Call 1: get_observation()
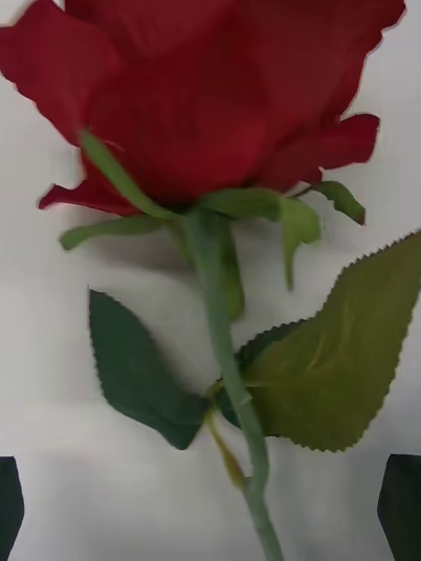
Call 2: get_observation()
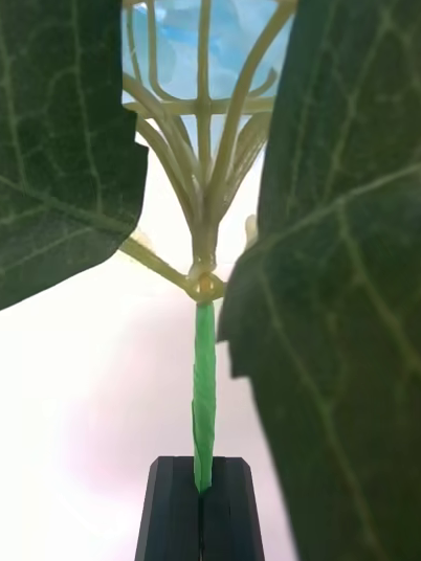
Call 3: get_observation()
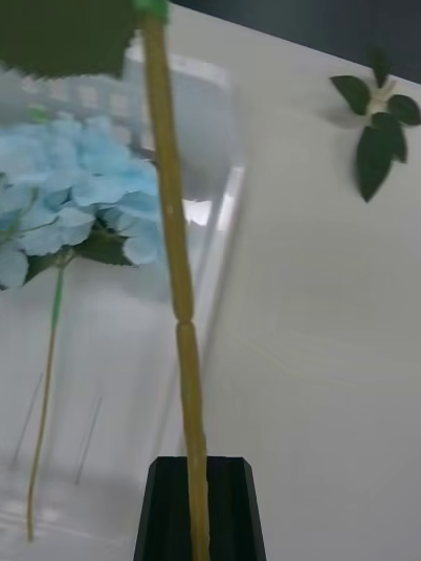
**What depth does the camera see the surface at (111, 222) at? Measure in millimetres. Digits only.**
315

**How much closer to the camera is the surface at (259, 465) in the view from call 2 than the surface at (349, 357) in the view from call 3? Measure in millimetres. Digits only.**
107

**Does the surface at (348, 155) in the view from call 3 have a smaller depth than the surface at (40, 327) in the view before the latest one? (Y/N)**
N.

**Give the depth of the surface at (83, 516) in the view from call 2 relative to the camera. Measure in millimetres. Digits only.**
237

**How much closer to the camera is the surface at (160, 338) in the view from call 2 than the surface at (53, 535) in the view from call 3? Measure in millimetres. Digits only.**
43

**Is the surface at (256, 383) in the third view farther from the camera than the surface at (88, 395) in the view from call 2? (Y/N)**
Y.

